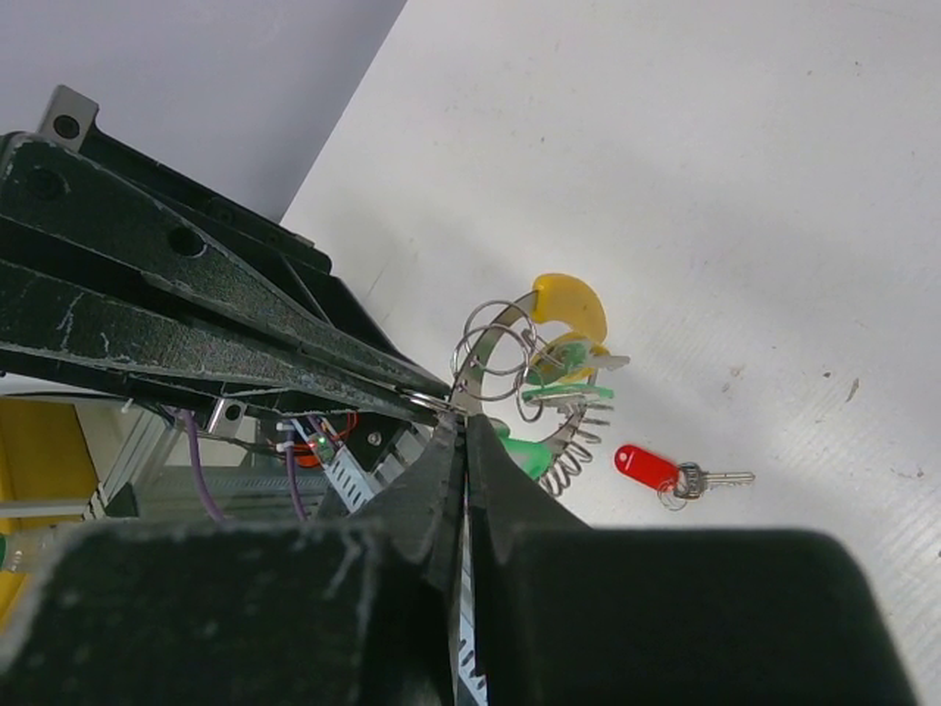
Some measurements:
Operator: If the camera rolled a full turn around its lens axis, which side of the image would the bare key at <694, 481> be on, left or right?
Robot: right
Operator: Viewing the camera frame correctly, on which side of the gripper is the red tag at <638, 464>, right or left?
Robot: right
